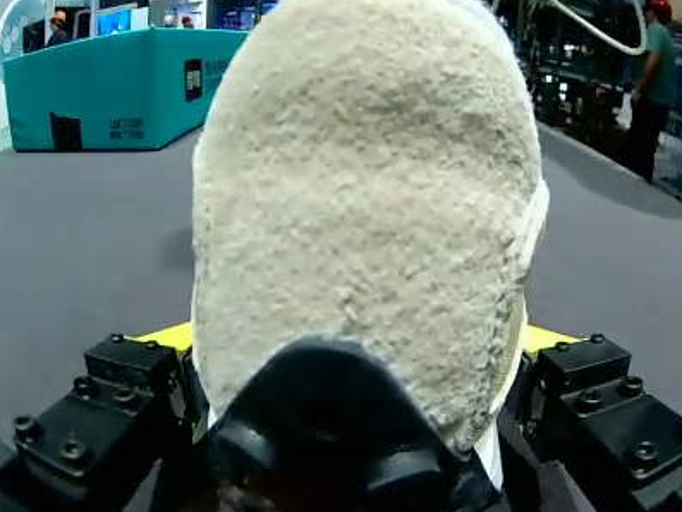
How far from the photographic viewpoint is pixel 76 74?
31.2cm

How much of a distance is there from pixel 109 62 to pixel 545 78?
269.4 centimetres

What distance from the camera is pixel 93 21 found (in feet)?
12.918

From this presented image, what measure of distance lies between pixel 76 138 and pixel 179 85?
0.515 ft

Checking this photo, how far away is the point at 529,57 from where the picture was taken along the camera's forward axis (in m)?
1.934

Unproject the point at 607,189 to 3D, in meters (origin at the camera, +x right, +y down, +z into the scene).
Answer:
(0.287, -0.060, 0.313)

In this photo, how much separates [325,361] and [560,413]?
5.2 centimetres

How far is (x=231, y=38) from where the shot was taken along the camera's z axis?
50.7 centimetres

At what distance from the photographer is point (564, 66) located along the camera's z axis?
2.010 metres

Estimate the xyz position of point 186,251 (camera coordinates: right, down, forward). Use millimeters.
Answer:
(-91, 0, 201)

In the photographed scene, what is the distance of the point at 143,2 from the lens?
421.7 cm

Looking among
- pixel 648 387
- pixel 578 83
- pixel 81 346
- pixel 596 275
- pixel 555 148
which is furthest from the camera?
pixel 578 83

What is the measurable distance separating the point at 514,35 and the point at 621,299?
2.474 metres

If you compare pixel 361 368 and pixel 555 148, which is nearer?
pixel 361 368

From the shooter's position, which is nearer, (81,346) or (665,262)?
(81,346)

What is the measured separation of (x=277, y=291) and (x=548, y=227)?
0.243 metres

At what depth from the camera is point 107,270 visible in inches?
6.94

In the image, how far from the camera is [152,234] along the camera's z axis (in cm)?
21.4

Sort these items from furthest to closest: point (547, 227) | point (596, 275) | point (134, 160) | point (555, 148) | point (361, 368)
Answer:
point (555, 148) > point (134, 160) > point (547, 227) > point (596, 275) > point (361, 368)

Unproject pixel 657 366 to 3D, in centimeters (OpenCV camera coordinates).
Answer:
(14.1, 6.0, 11.5)

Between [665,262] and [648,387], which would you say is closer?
[648,387]

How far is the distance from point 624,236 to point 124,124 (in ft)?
1.674

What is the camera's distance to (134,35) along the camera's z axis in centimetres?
29.2
